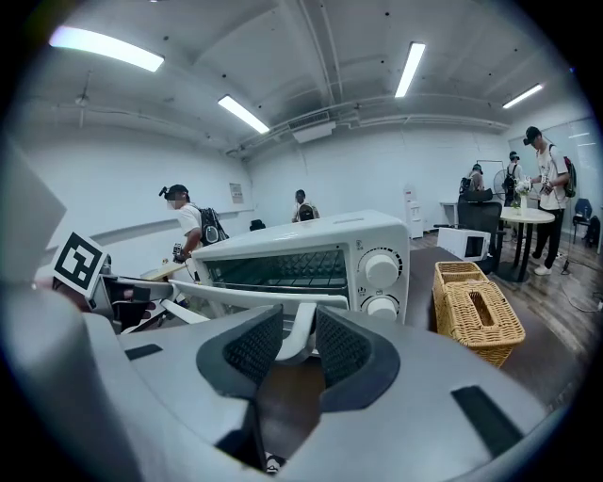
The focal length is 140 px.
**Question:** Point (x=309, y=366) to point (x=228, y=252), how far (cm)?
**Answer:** Roughly 28.1 cm.

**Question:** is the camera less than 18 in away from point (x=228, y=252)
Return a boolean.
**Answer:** True

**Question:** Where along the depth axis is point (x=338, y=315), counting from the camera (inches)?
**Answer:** Close to 3.3 in.

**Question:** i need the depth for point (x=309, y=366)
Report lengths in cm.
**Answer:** The depth is 23.4 cm.

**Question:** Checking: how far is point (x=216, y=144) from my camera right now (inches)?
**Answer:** I'd estimate 104.4 in.

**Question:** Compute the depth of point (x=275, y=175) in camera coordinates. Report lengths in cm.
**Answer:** About 381.5 cm from the camera.

